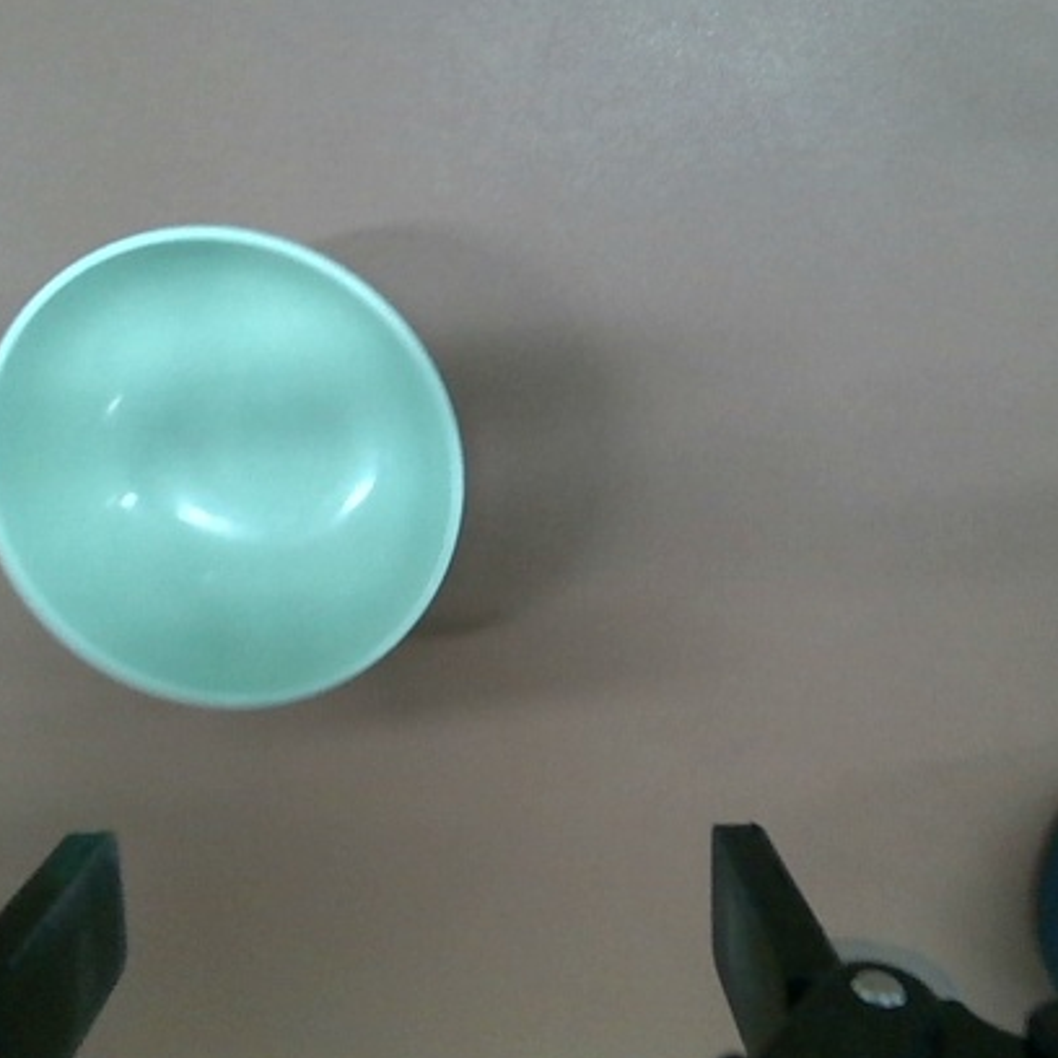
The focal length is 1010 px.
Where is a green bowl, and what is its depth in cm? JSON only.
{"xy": [216, 452], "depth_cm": 32.6}
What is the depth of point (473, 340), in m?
0.32
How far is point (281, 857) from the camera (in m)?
0.37
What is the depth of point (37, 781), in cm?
36.3
